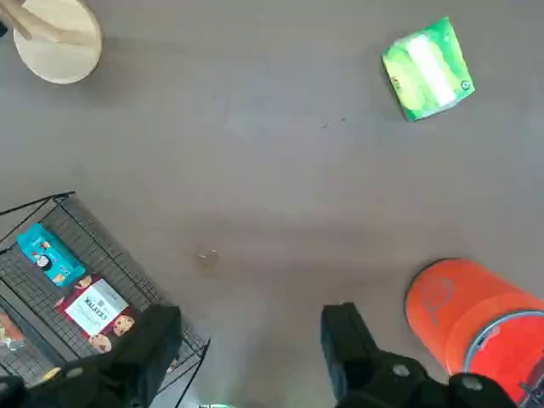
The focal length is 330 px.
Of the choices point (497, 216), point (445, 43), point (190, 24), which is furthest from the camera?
point (497, 216)

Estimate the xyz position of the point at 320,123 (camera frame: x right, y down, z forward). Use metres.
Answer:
(0.083, -0.153, 0.599)

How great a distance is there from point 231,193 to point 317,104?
226mm

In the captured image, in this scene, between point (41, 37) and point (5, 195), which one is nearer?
point (41, 37)

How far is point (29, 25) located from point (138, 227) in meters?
0.359

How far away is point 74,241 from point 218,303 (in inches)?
12.13

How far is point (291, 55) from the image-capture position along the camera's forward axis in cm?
58.2

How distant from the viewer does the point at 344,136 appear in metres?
0.601

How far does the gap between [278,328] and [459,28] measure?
64.7 cm

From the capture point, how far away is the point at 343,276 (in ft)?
2.106

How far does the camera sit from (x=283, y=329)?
661 millimetres

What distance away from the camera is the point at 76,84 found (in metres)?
0.596

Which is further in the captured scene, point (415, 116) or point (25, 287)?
point (25, 287)

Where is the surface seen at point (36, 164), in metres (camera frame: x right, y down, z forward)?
(-0.453, -0.082, 0.619)

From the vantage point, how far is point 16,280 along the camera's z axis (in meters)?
0.646

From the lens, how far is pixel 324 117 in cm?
59.7

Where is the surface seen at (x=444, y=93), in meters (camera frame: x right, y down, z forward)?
(0.275, -0.183, 0.526)

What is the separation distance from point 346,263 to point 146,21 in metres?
0.575

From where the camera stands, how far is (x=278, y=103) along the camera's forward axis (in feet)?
1.951

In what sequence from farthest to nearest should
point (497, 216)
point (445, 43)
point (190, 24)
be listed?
1. point (497, 216)
2. point (190, 24)
3. point (445, 43)

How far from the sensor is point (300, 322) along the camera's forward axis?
65.8 cm

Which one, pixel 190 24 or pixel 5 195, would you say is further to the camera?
pixel 5 195

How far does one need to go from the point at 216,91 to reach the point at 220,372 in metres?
0.560
